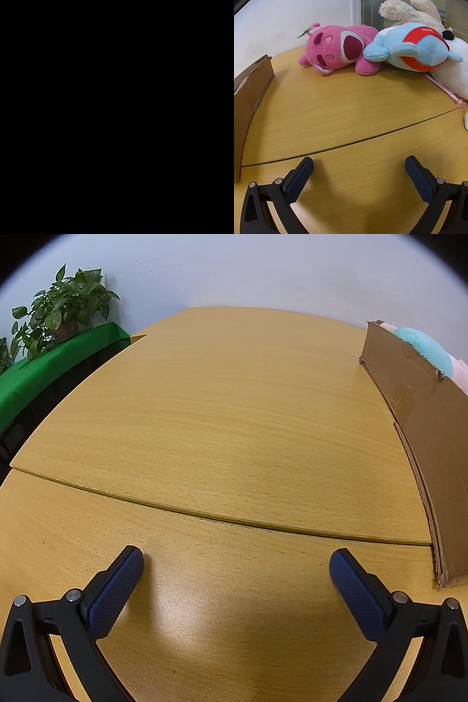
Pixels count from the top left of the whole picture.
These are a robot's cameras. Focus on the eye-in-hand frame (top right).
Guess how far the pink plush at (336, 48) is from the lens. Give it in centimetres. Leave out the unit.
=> 18.3
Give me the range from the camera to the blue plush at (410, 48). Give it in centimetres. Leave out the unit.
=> 11.0
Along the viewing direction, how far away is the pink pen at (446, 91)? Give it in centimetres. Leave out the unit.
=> 17.3
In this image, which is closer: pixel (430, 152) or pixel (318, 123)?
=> pixel (430, 152)
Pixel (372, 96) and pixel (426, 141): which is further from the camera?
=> pixel (372, 96)
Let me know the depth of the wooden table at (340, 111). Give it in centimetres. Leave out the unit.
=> 15.9
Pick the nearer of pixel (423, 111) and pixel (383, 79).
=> pixel (423, 111)
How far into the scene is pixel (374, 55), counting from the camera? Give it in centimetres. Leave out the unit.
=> 17.3
